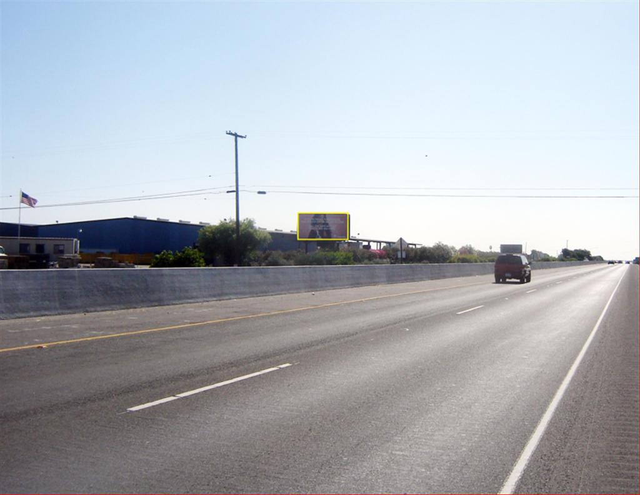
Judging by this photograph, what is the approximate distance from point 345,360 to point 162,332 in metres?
4.94

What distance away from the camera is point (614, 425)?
723cm

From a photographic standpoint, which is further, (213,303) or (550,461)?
(213,303)

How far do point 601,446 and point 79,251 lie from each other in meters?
77.5

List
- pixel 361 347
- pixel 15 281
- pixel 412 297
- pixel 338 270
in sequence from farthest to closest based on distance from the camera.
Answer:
pixel 338 270 → pixel 412 297 → pixel 15 281 → pixel 361 347

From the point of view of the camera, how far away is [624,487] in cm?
531

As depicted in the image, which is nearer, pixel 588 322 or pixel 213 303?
pixel 588 322

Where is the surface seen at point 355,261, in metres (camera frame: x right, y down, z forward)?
(3.58, 1.39, 65.06)

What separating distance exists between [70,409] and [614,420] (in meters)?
6.26

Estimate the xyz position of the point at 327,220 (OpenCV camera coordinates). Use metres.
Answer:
(0.82, -2.82, 67.31)

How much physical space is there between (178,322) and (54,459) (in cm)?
1049

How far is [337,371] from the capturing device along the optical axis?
10000mm

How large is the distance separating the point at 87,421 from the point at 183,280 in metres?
14.7

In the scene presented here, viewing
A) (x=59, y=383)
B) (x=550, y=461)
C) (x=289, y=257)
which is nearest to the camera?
(x=550, y=461)

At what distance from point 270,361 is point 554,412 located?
474 centimetres

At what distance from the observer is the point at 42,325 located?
579 inches

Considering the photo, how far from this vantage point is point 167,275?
67.8ft

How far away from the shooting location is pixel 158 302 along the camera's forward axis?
1998cm

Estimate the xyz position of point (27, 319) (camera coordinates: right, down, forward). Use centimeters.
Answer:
(-713, 175, 1564)

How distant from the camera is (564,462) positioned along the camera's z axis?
19.2 feet

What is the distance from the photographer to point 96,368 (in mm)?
9797

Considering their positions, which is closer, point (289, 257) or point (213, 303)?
point (213, 303)

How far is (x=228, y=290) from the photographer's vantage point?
2366 cm
